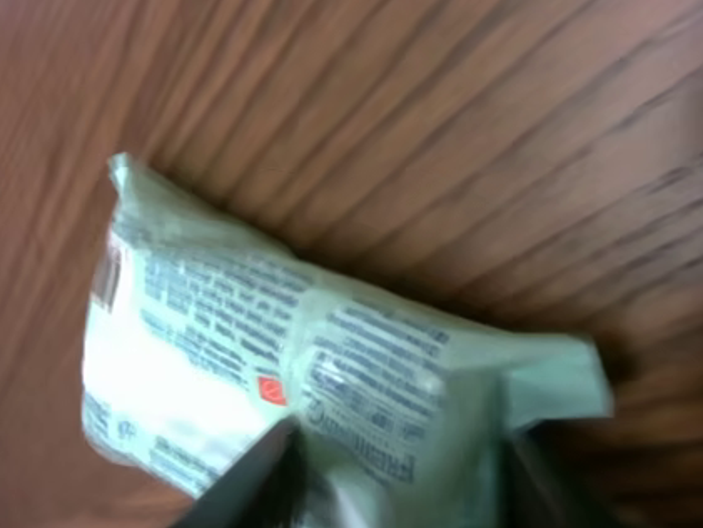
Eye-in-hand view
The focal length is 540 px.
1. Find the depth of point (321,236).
12.3 cm or so.
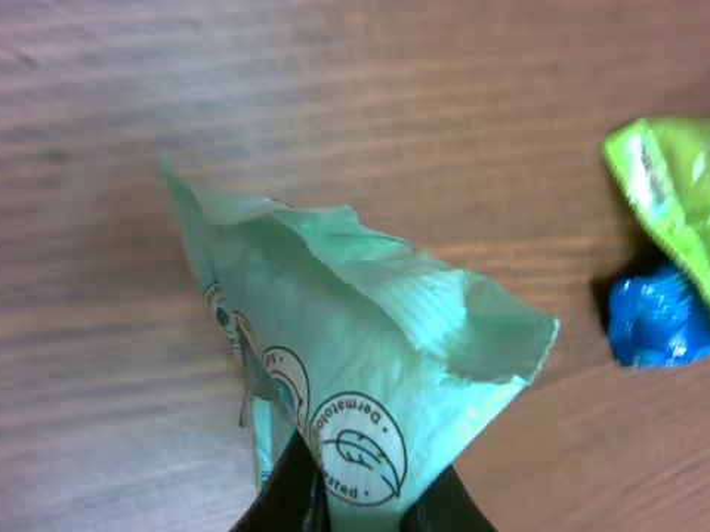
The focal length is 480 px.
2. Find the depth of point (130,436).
17.4 cm or so.
